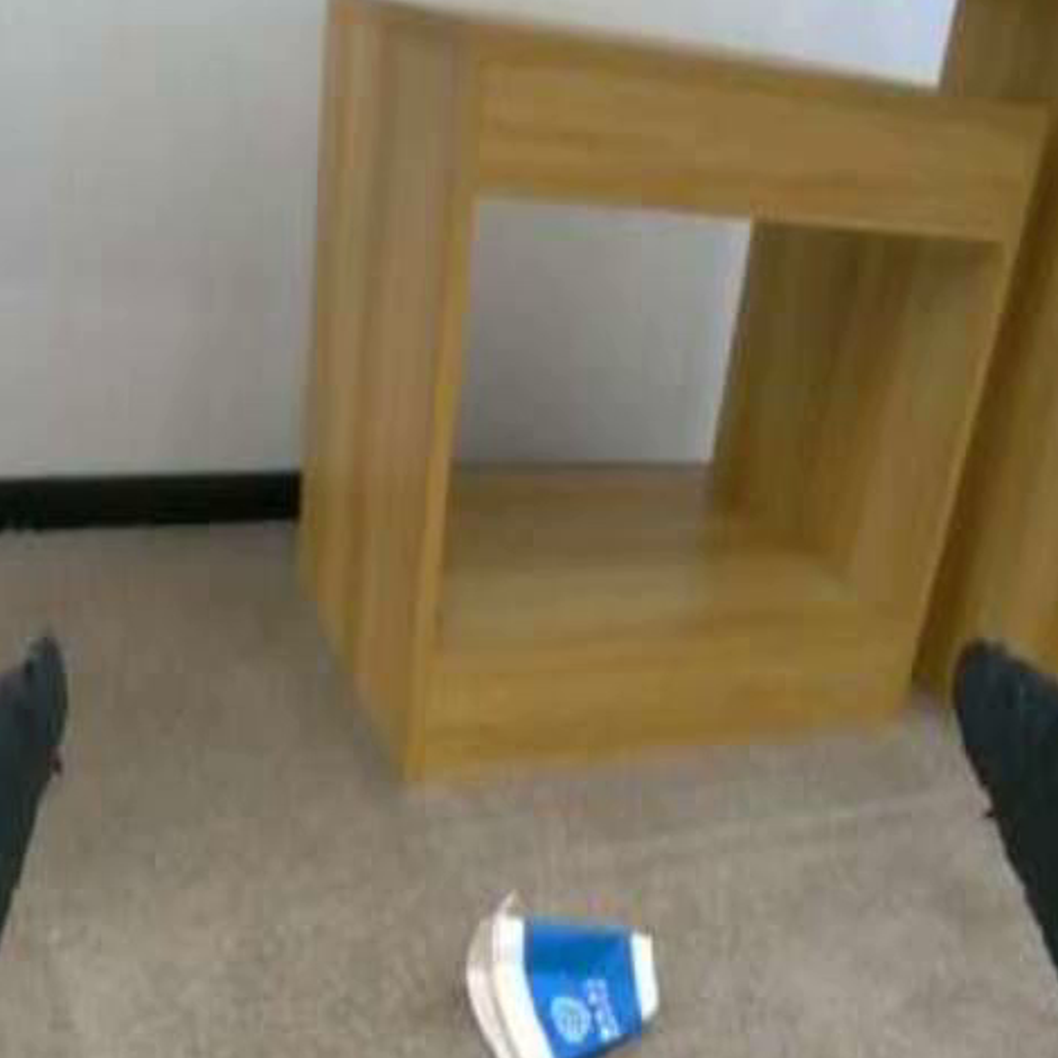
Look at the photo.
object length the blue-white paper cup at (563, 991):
13 cm.
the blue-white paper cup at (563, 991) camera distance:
73 cm.
